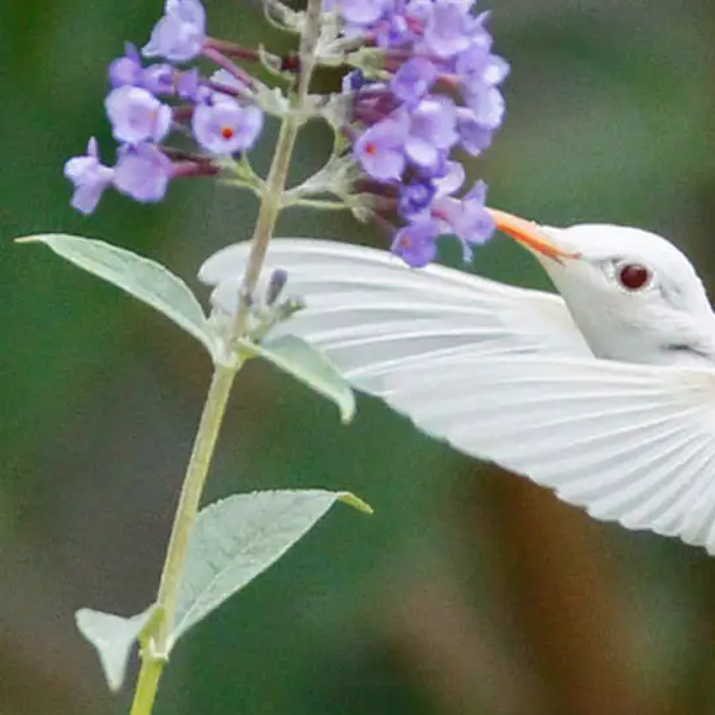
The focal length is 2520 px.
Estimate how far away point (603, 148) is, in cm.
38.5
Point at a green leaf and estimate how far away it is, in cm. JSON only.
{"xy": [135, 281], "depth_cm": 23.1}
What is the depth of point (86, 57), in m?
0.355
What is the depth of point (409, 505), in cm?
36.3
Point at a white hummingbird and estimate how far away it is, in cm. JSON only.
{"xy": [645, 429], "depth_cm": 26.3}
